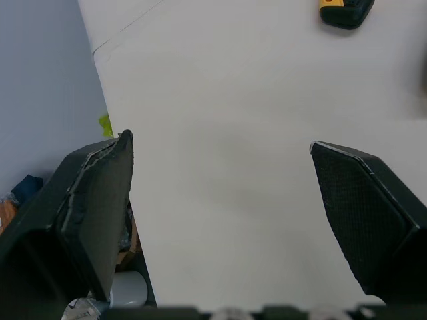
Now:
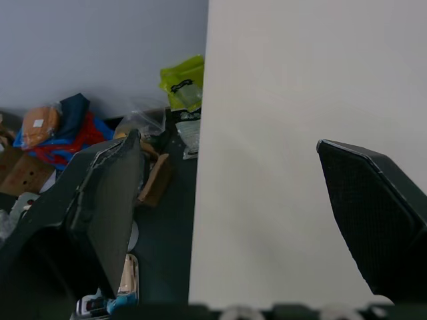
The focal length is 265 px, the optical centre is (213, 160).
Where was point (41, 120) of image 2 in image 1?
[0, 218]
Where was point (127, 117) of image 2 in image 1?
hidden
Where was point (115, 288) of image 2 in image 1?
on the gripper
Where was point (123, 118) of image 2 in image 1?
hidden
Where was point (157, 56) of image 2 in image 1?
[88, 110]
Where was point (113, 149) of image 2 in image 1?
on the gripper
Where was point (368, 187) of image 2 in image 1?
on the gripper
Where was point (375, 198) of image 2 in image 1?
on the gripper
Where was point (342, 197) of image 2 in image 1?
on the gripper
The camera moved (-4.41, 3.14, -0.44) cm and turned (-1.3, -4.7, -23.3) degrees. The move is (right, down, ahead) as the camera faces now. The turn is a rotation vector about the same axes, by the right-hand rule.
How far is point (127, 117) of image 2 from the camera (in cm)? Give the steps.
Same point in image 1: hidden, so can't triangulate
Estimated depth ≈ 102.1 cm
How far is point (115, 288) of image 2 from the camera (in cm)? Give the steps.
Same point in image 1: it moves with the camera, so can't triangulate
Estimated depth ≈ 7.0 cm
